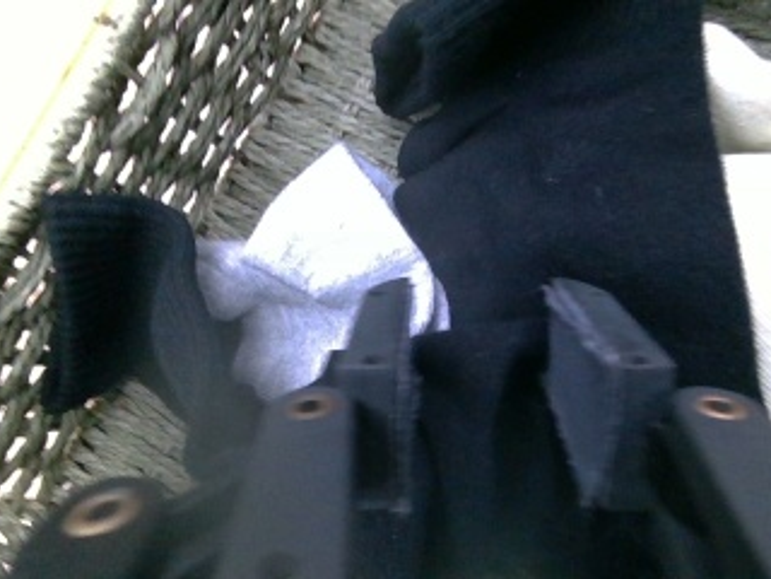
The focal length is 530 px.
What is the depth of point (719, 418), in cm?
6.5
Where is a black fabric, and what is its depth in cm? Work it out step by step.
Location: (562, 174)
Edge pixels: (408, 228), (722, 177)
Apparent span = sqrt((722 - 408)^2 + (228 - 177)^2) = 318 px
True span: about 7.4 cm
Distance from the camera = focal length * true span / apparent span = 530 * 7.4 / 318 = 12.3 cm
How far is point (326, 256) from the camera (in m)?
0.143
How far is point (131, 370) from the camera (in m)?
0.169
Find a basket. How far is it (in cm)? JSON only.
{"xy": [232, 90], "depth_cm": 16.7}
